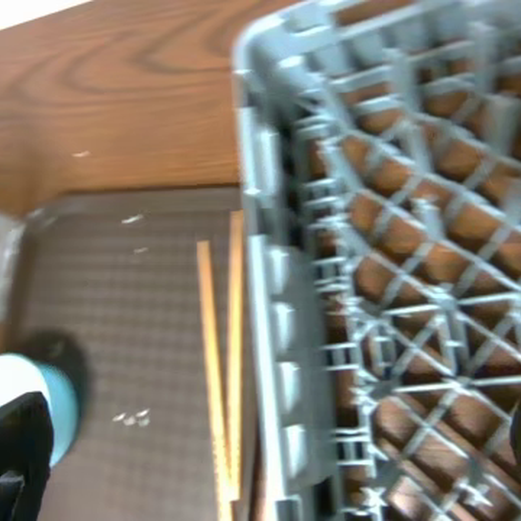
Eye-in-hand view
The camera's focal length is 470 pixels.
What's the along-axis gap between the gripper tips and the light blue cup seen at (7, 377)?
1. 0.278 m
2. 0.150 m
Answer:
1
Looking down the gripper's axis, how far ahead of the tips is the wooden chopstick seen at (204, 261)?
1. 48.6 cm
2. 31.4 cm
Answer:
2
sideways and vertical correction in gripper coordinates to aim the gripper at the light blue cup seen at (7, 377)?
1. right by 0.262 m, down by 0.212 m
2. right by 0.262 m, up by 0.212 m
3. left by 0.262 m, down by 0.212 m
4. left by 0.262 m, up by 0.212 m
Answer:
3
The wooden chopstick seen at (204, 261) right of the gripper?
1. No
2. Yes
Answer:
1
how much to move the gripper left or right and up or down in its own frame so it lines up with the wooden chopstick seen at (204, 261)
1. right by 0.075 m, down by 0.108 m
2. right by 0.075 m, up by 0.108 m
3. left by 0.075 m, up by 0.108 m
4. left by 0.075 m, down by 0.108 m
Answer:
4
